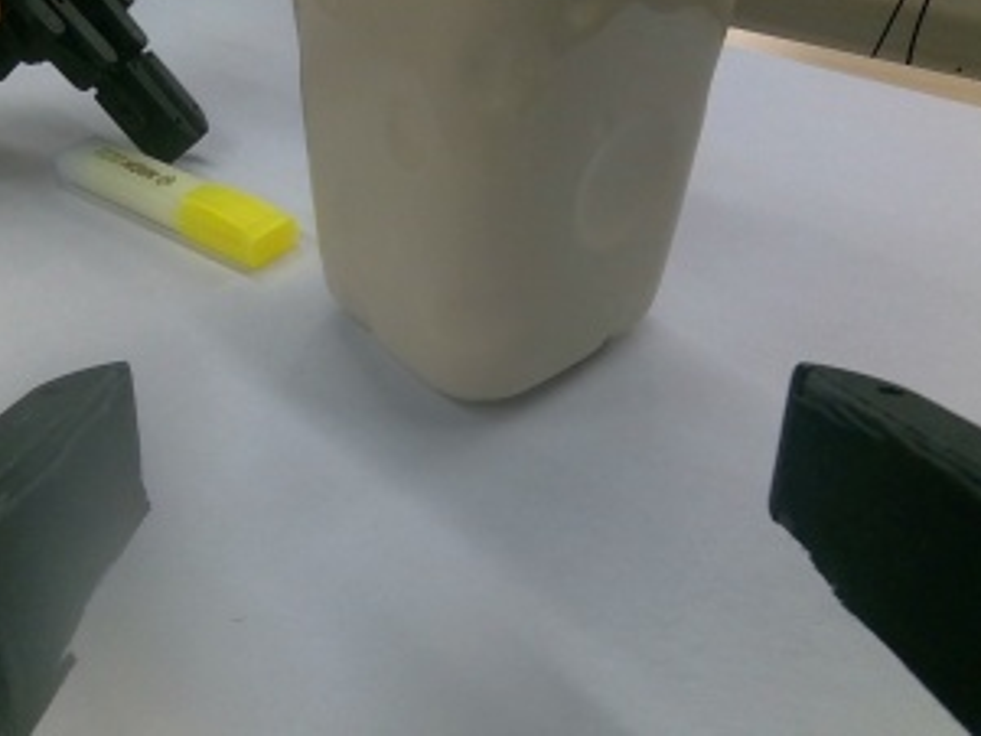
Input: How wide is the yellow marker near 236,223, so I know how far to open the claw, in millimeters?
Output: About 21 millimeters.
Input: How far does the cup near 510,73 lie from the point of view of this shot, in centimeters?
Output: About 12.6 centimeters.
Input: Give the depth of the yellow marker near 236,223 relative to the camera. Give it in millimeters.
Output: About 241 millimeters.
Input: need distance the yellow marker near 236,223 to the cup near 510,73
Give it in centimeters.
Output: About 13.6 centimeters.
